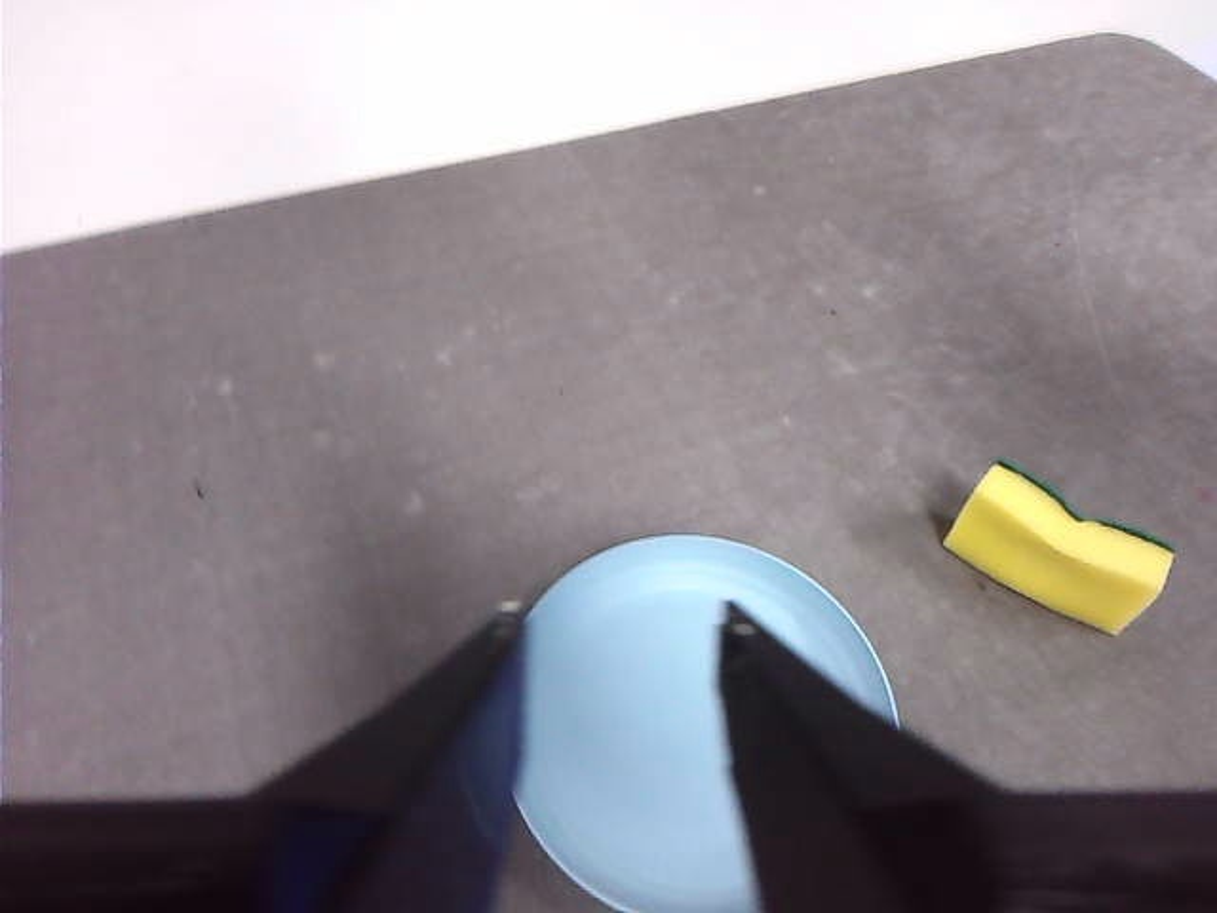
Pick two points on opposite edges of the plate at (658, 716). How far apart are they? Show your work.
True size ≈ 20.4 cm
Edges: (563, 870), (789, 564)
Size in the image = √((789 − 563)² + (870 − 564)²) = 380 px
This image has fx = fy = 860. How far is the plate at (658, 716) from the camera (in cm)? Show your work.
Distance from the camera = focal length × true size ÷ size in the image = 860 × 20.4 ÷ 380 = 46.2 cm
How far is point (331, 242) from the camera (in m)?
0.694
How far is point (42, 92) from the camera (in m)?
0.586
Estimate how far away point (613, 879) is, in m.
0.395
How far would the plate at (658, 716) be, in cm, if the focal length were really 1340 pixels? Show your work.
Distance from the camera = focal length × true size ÷ size in the image = 1340 × 20.4 ÷ 380 = 71.9 cm
